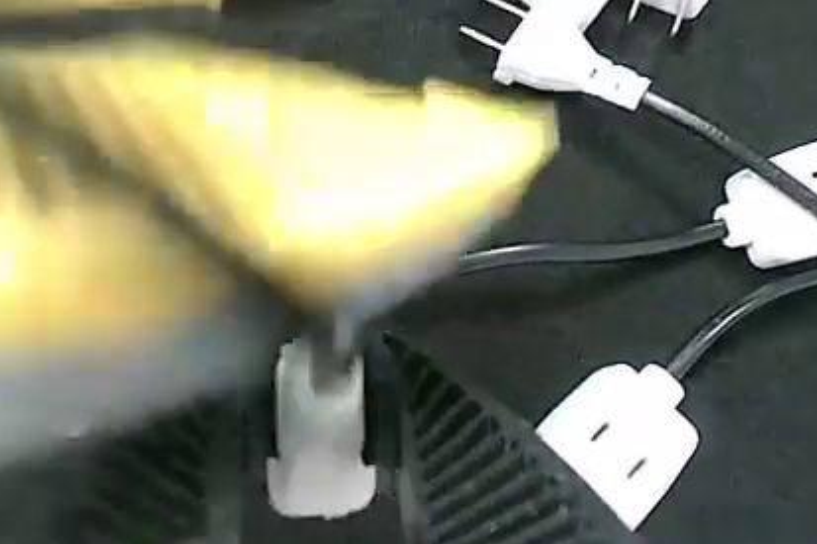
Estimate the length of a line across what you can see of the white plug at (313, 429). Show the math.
Physical size ≈ 1.2 cm
Endpoints: (275, 429), (364, 429)
Apparent size = 364 − 275 = 89 px
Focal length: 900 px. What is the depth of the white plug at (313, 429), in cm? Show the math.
Depth = focal length × physical size ÷ apparent size = 900 × 1.2 ÷ 89 = 12.1 cm
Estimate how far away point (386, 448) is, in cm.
12.0
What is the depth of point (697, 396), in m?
0.24
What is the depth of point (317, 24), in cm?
25.1
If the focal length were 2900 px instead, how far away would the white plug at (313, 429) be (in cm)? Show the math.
Depth = focal length × physical size ÷ apparent size = 2900 × 1.2 ÷ 89 = 39.1 cm
